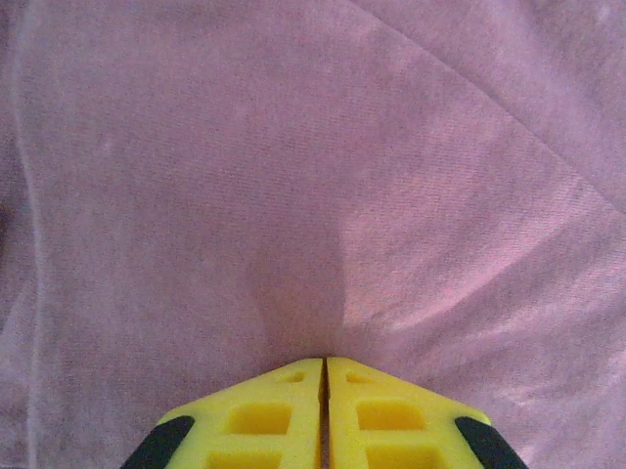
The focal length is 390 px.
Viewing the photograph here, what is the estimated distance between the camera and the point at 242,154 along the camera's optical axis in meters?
0.084

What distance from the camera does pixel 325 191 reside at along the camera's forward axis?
0.292ft

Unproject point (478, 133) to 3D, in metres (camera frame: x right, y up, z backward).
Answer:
(0.040, 0.025, -0.094)

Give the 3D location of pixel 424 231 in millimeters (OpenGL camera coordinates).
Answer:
(26, 1, -95)

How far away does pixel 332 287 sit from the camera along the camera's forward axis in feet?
0.303

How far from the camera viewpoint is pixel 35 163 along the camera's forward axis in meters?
0.077

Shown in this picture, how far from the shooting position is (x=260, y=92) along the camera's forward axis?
0.083 metres

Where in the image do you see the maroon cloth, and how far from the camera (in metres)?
(294, 176), 0.087 metres

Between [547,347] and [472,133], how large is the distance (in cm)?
5.8

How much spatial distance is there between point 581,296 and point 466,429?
0.057m

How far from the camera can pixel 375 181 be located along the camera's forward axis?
0.298 ft

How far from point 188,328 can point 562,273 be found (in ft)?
0.300

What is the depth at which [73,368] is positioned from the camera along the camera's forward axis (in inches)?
3.28

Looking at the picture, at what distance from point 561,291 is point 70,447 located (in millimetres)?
122

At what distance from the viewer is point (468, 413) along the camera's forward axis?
64 millimetres
